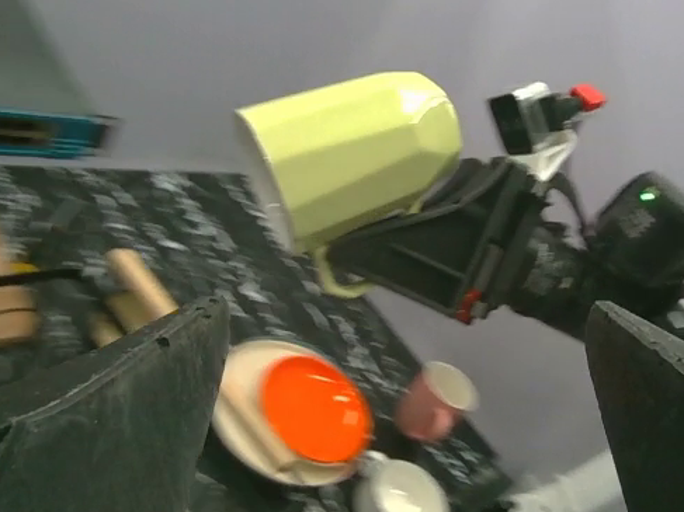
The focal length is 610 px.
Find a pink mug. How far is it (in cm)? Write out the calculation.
Position in the image: (440, 397)
Endpoints: (403, 432), (463, 373)
Size in pixels = sqrt((463 - 403)^2 + (432 - 373)^2) = 84 px
Actual size ≈ 12.3 cm
Distance from the camera = focal length * actual size / size in pixels = 610 * 12.3 / 84 = 89.3 cm
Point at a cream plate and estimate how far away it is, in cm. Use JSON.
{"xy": [253, 355], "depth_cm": 78.4}
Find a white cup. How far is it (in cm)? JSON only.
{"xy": [402, 508], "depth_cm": 72.6}
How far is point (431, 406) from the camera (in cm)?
84.8
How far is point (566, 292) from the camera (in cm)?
38.3
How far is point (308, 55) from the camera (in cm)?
106.4
